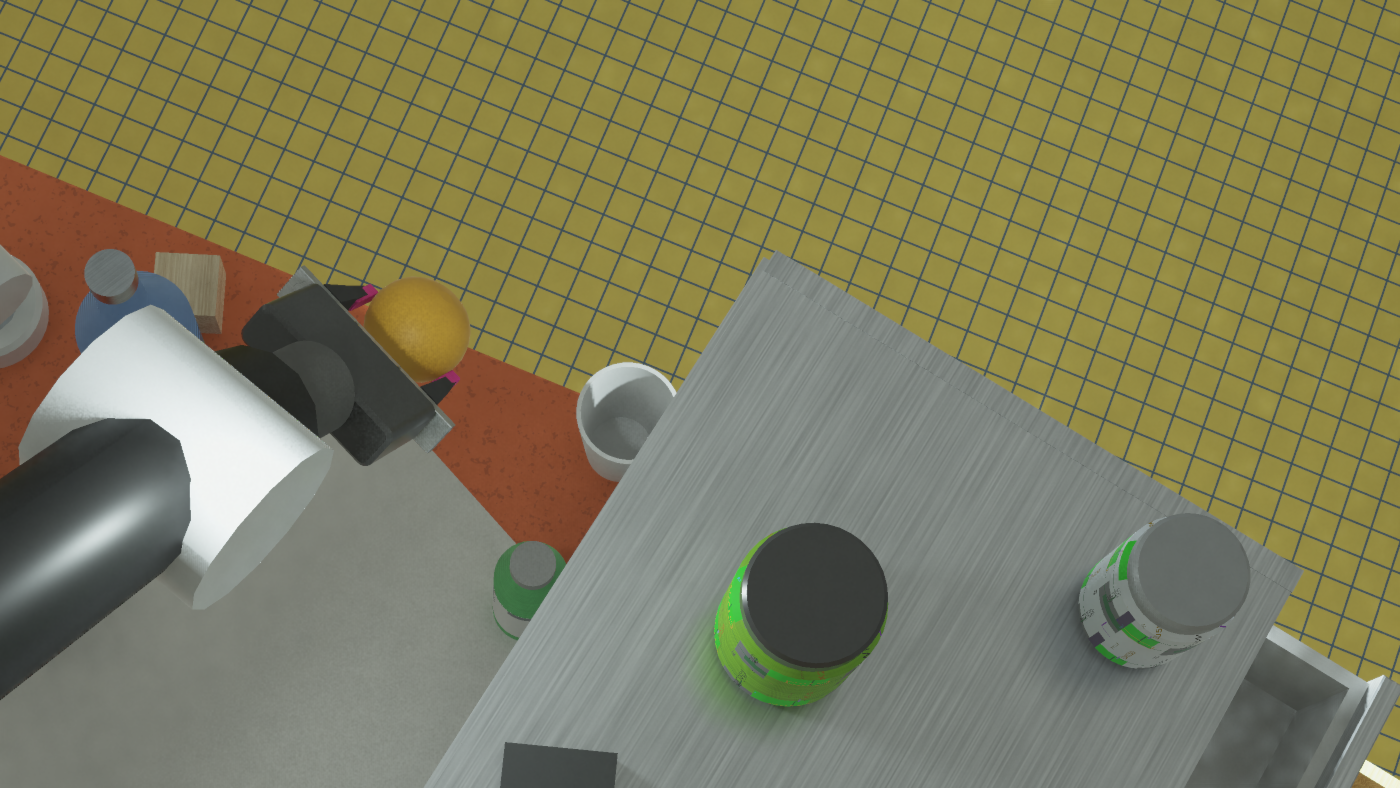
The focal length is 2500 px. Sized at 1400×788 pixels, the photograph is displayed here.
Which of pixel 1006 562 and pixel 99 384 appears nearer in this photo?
pixel 99 384

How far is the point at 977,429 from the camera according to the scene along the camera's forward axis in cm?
129.7

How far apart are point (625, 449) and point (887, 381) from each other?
536 mm

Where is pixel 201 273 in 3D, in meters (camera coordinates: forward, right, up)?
(1.775, -0.354, 0.086)

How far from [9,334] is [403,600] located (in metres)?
0.335

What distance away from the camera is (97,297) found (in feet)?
4.961

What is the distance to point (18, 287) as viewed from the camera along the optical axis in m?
1.700

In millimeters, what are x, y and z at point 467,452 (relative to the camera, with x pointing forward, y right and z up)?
(1805, -168, -42)

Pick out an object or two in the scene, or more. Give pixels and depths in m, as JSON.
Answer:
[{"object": "jar", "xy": [801, 614], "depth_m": 1.148}, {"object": "cup", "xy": [620, 414], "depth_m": 1.812}]

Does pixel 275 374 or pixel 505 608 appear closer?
pixel 275 374

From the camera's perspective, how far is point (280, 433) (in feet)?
3.885

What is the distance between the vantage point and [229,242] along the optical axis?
2757mm

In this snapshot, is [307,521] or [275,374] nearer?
[275,374]

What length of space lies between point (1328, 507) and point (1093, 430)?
0.904ft

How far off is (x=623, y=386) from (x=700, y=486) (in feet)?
1.607

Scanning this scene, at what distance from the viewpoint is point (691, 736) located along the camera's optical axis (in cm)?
124.3

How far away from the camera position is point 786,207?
2824 millimetres

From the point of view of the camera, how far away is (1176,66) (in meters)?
2.911
